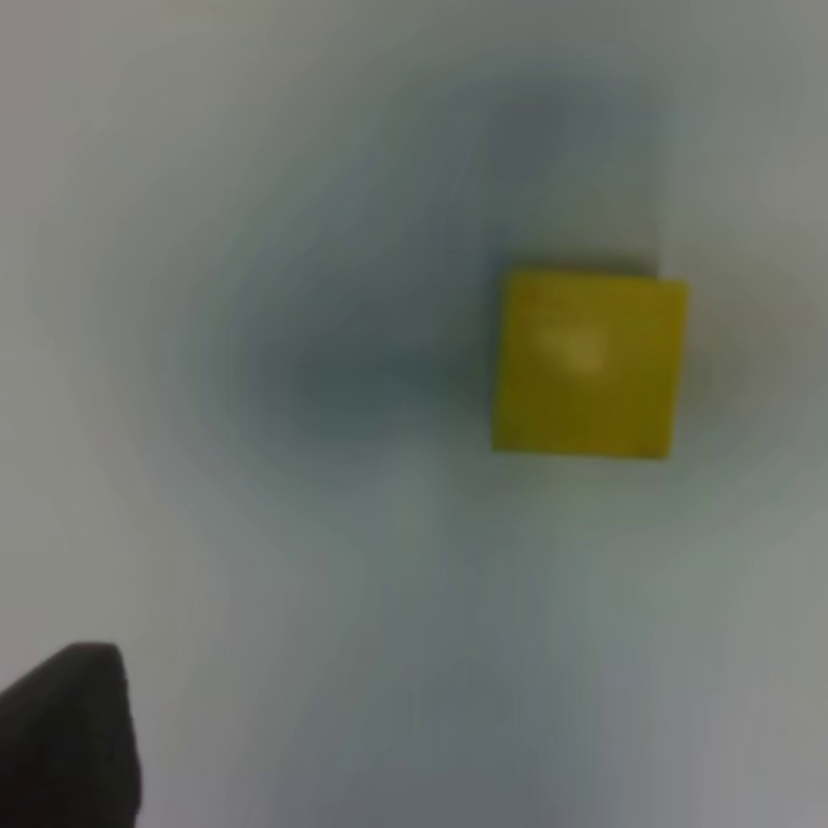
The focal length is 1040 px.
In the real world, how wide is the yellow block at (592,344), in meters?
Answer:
0.038 meters
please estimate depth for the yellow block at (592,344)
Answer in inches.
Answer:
8.7 inches
